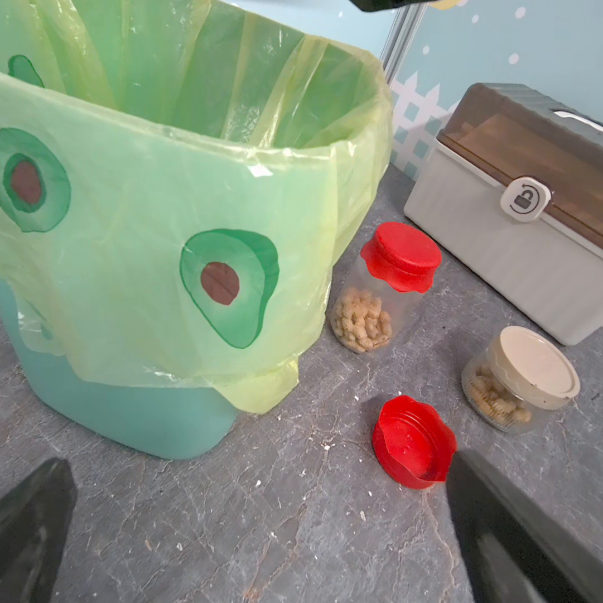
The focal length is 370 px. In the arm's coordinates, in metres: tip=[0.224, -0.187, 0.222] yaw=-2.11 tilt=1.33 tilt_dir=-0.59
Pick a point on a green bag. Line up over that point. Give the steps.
Green bag: at (120, 120)
Going straight down, the gripper lands: below the image
Error right in the image ≈ -0.054 m
Error up in the image ≈ 0.074 m
Image right, in the arm's axes = (cos(yaw), sin(yaw)) = (cos(-2.11), sin(-2.11)) = (-0.513, -0.858)
Image up, in the arm's axes = (-sin(yaw), cos(yaw)) = (0.858, -0.513)
Move = error right × image right + error up × image up = -0.054 × (-0.513, -0.858) + 0.074 × (0.858, -0.513) = (0.091, 0.008) m
Target = tip + move = (0.224, -0.187) + (0.091, 0.008) = (0.315, -0.179) m
Distance to move = √(0.091² + 0.008²) = 0.091 m
Lined up before the move (within 0.02 m)? 0.091 ≥ 0.02, so no
